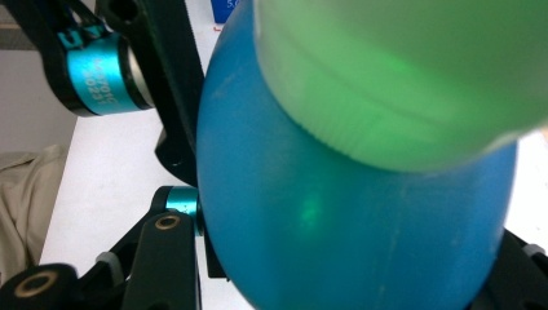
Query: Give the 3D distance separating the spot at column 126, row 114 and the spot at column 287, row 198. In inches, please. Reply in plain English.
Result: The direct distance between the spot at column 126, row 114 and the spot at column 287, row 198 works out to 12.2 in.
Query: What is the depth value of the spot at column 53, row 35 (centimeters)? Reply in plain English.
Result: The range from the camera to the spot at column 53, row 35 is 5.3 cm.
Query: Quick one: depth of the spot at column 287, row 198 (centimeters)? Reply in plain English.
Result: The spot at column 287, row 198 is at a depth of 4.3 cm.
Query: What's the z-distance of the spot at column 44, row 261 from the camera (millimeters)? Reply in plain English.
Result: From the viewpoint of this photo, the spot at column 44, row 261 is 239 mm away.
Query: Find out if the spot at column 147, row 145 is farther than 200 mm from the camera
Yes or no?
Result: Yes
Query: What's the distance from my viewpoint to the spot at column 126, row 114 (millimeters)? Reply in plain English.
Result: From the viewpoint of this photo, the spot at column 126, row 114 is 302 mm away.
